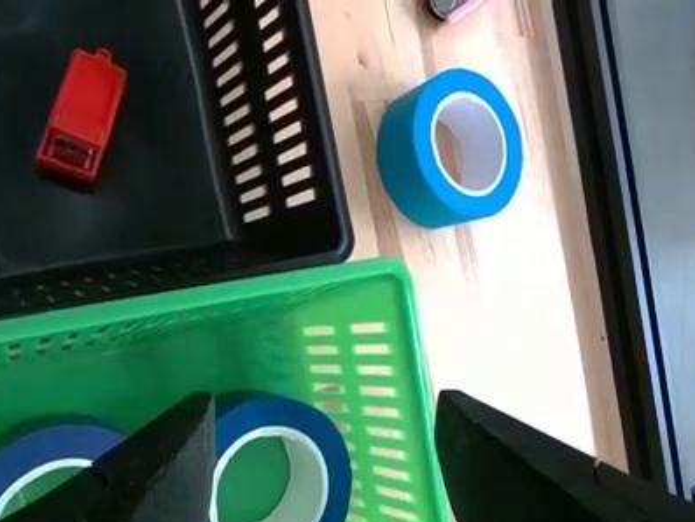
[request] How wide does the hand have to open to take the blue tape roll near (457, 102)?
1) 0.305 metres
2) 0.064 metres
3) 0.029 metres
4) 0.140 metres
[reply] 2)
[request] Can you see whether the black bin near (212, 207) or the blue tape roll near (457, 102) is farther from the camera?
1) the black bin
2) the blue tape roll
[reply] 2)
